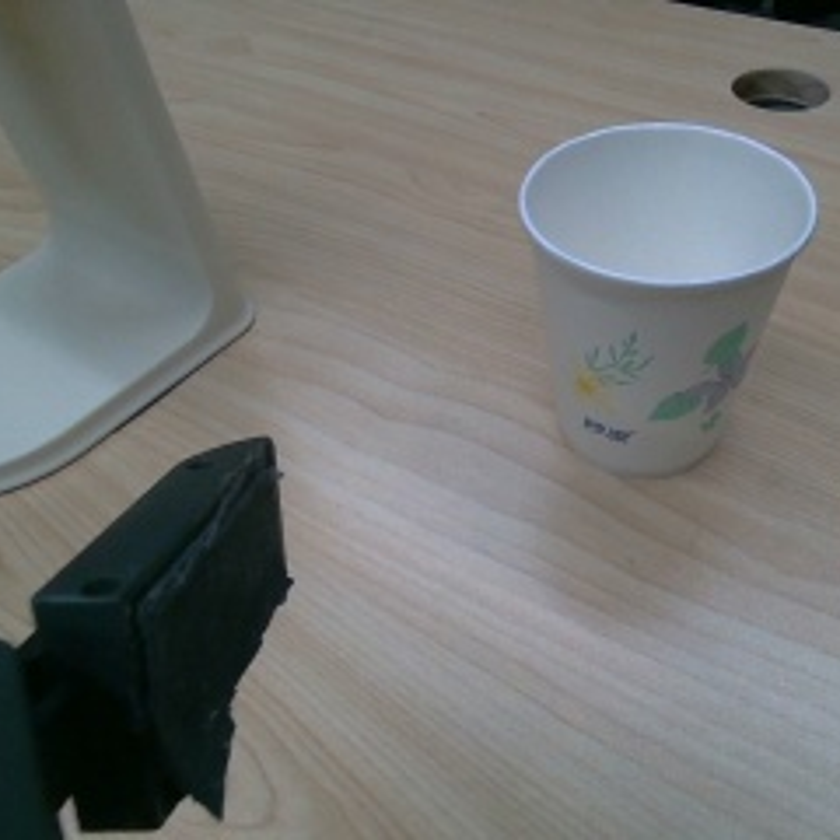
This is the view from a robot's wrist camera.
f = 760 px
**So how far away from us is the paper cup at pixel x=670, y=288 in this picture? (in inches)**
6.6 inches

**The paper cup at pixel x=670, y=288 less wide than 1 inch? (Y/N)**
N

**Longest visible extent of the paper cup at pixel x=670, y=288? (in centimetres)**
9.4 centimetres

